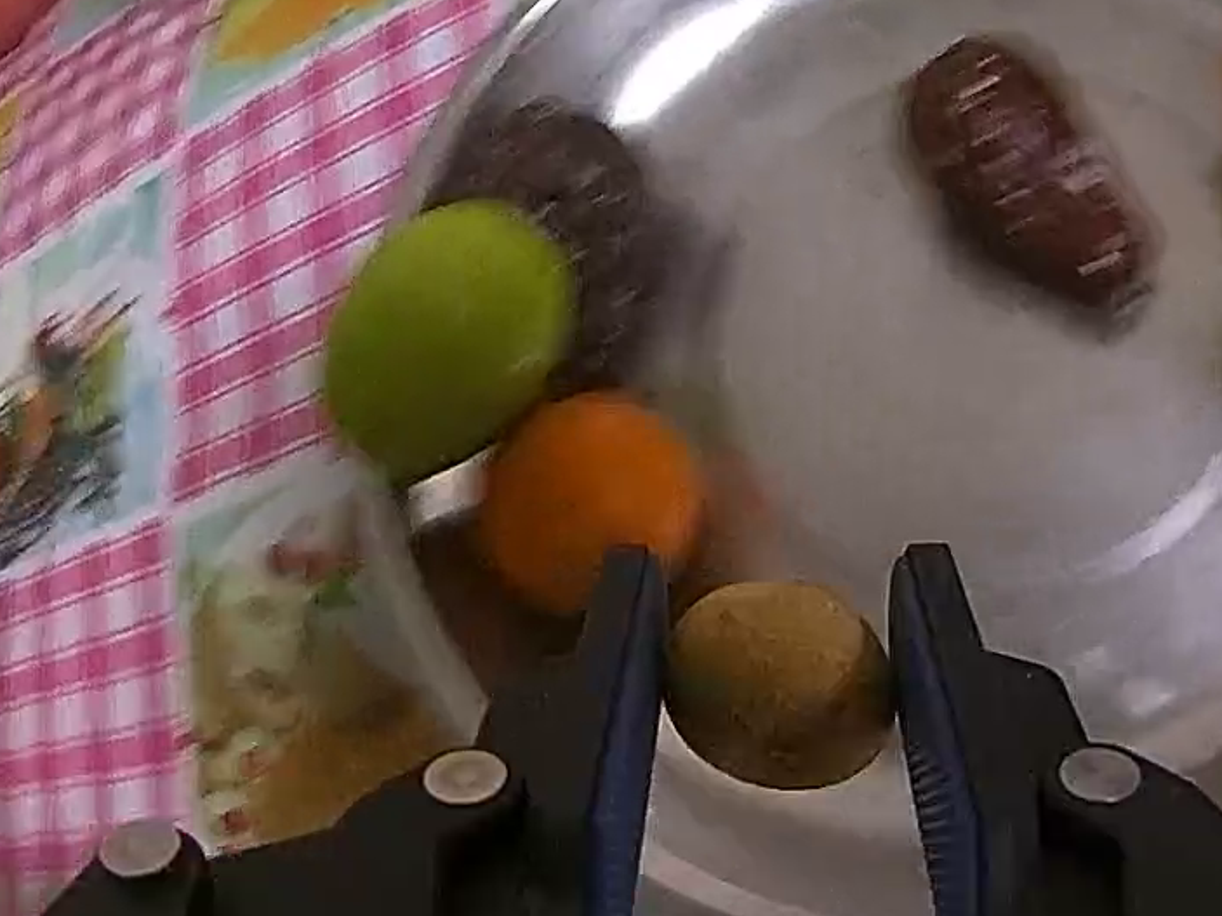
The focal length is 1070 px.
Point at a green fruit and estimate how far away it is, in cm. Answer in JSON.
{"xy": [456, 320], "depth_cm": 16.8}
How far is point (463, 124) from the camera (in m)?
0.220
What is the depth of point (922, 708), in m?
0.099
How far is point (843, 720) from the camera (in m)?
0.109
